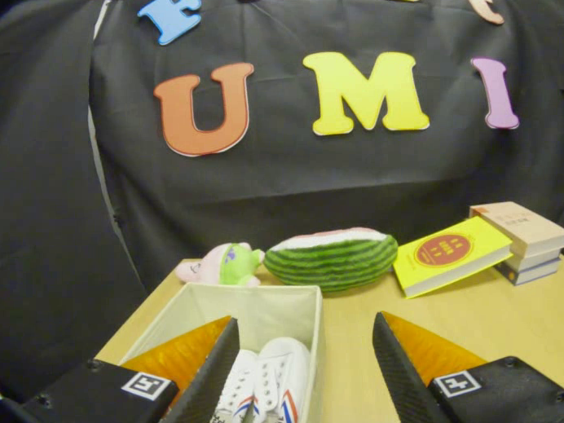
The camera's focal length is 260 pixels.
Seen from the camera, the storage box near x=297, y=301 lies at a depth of 13.0 in.
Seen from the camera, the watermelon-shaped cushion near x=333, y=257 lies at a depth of 20.3 in.
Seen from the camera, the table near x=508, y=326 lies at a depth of 13.5 in.
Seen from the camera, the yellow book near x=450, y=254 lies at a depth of 20.6 in.
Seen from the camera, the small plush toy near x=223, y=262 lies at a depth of 21.4 in.
